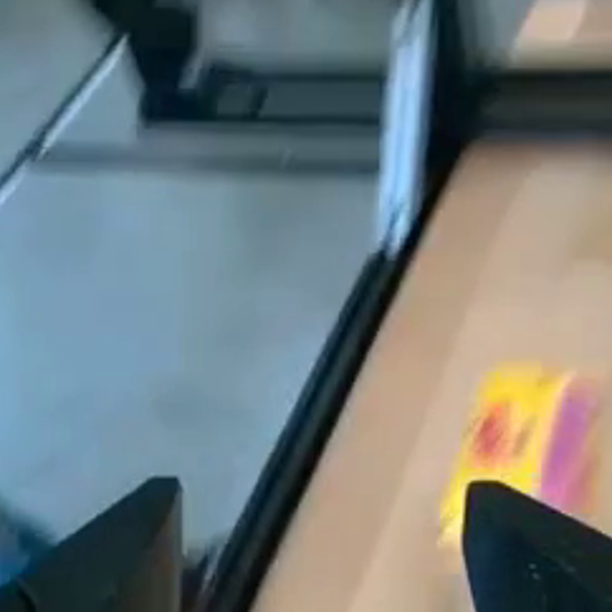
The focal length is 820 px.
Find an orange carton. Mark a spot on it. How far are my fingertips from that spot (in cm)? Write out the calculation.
Where the fingertips would meet: at (333, 517), depth ≈ 10.9 cm
Orange carton: at (529, 431), depth ≈ 28.4 cm
Forward = object depth − fingertip depth = 28.4 − 10.9 = 17.5 cm
Right of the fingertips ≈ 8.5 cm
Down from the fingertips ≈ 0.0 cm
Distance = √(forward² + right² + down²) = √(17.5² + 8.5² + 0.0²) = 19.5 cm
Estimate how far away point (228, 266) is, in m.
1.890
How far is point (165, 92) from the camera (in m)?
0.691
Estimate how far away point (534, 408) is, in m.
0.288
